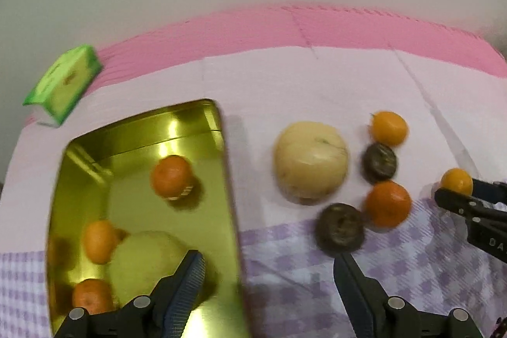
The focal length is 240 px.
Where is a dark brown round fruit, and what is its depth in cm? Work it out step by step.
Location: (339, 229)
Endpoints: (314, 232), (363, 224)
Span in the image = sqrt((363 - 314)^2 + (232 - 224)^2) = 50 px
Real span: about 3.9 cm
Depth = focal length * real span / span in the image = 240 * 3.9 / 50 = 18.7 cm
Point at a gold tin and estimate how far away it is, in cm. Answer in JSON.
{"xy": [103, 178], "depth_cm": 21.9}
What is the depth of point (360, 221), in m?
0.177
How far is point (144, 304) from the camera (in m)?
0.070
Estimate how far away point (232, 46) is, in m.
0.300
